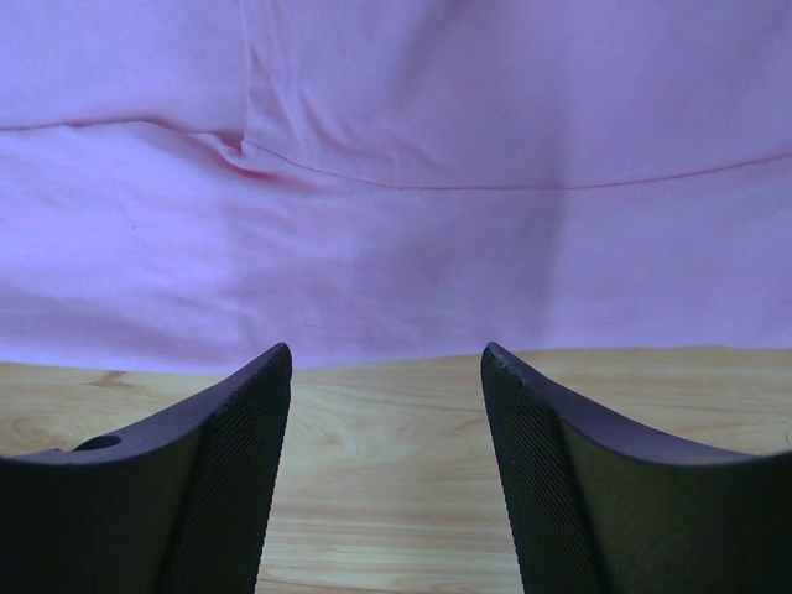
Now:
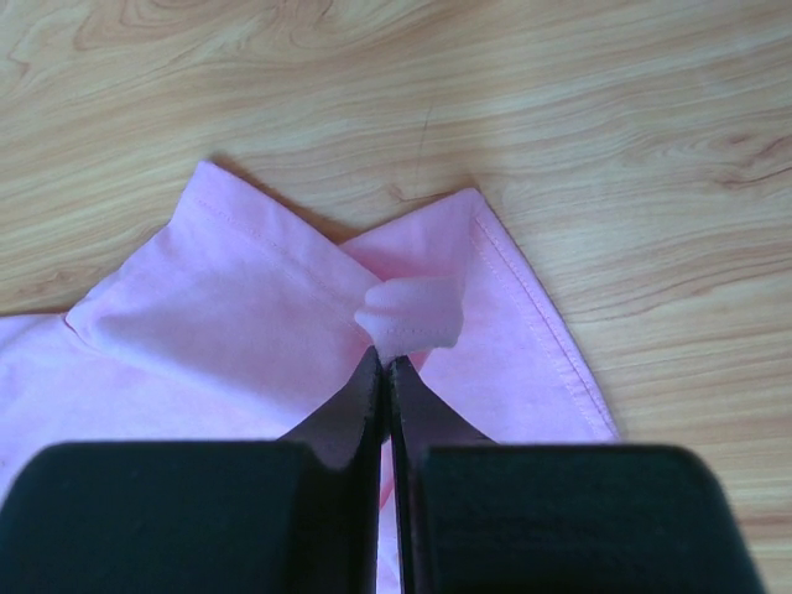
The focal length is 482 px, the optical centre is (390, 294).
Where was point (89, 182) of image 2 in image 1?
out of view
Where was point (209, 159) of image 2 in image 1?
out of view
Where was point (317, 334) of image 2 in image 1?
out of view
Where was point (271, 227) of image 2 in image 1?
out of view
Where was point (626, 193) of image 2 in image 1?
out of view
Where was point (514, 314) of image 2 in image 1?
out of view
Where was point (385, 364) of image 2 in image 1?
on the gripper
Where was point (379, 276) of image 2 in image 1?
out of view
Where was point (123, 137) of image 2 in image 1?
out of view
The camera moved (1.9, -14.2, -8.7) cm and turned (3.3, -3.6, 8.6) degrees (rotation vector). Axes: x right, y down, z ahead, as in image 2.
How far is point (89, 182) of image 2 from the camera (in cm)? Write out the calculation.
In image 1: out of view, so can't triangulate
Depth ≈ 21.6 cm
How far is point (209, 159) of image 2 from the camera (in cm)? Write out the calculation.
In image 1: out of view, so can't triangulate
Depth ≈ 20.3 cm
